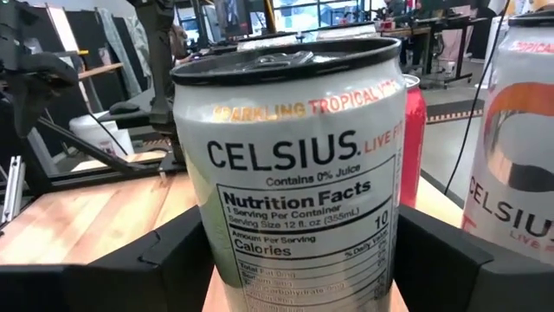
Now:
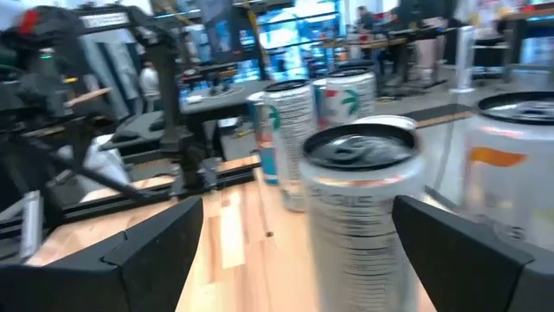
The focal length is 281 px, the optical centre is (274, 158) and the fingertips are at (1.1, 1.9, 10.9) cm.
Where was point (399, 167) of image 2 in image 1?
[346, 78]
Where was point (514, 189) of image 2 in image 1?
out of view
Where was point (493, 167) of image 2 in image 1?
[532, 117]
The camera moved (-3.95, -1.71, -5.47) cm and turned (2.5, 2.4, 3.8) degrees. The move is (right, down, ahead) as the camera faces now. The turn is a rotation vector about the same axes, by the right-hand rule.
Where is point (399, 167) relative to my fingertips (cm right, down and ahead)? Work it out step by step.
In image 1: (346, 78)
Lens distortion: small
Corrected for the turn = (346, 78) rotated by (-2.5, -2.4, -3.8) degrees = (328, 88)
Shift in y = 88 - 167 = -79 px
Pixels from centre = 88 - 158 = -70 px
Depth = (focal length × move down - pixels from centre × move ahead) / shift = (281 × (-1.71) - (-70) × (-5.47)) / (-79) = (-480.51 - 382.9) / (-79) = -863.41 / (-79) = 10.9 cm
Right of the camera = (x - centre x) × depth / focal length = (399 - 274) × 10.9 / 281 = 4.8 cm
Down from the camera = (y - centre y) × depth / focal length = (167 - 158) × 10.9 / 281 = 0.3 cm
From the fingertips = (right, down, depth) - fingertips = (4.8, 0.3, 10.9) - (1.1, 1.9, 10.9) = (3.7, -1.6, 0.0) cm
If I closed now, would that point be between the fingertips? maybe
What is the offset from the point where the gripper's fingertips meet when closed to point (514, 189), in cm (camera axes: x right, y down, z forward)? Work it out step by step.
In image 1: out of view, so can't triangulate
Depth by eye ≈ 13.0 cm
Right of the camera ≈ 11.3 cm
Down from the camera ≈ 1.5 cm
From the fingertips = (right, down, depth) - fingertips = (11.3, 1.5, 13.0) - (1.1, 1.9, 10.9) = (10.2, -0.4, 2.1) cm
If I closed now, would that point be between the fingertips? no
